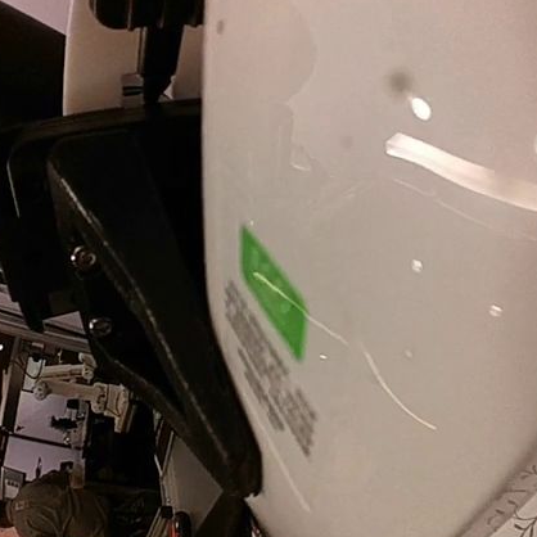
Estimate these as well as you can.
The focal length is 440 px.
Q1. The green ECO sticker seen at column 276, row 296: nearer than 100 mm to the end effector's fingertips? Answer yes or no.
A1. Yes

